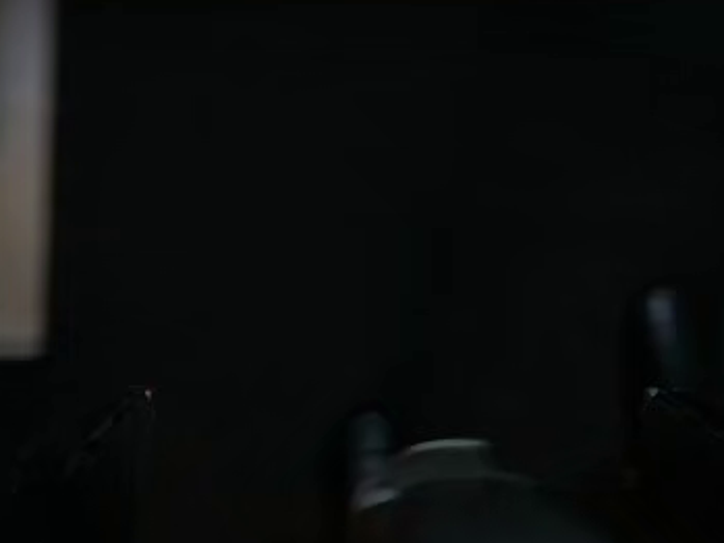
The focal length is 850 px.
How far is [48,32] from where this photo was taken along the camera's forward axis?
562mm

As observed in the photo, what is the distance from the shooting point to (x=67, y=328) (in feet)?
1.861

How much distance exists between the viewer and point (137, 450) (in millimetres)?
92

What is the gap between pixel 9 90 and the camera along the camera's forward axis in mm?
554

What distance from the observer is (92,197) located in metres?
0.570

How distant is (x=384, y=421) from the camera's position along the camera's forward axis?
1.943 feet

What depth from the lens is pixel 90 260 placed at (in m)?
0.571

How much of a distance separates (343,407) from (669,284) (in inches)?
10.33

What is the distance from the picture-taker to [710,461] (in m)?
0.089

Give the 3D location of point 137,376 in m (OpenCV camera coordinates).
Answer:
(-0.154, 0.073, 0.574)

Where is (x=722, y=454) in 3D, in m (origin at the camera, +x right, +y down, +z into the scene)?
(0.038, 0.019, 0.087)

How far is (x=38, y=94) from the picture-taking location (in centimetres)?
55.9

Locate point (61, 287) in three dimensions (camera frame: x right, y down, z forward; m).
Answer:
(-0.203, 0.011, 0.566)

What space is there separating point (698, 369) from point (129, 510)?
23.95 inches
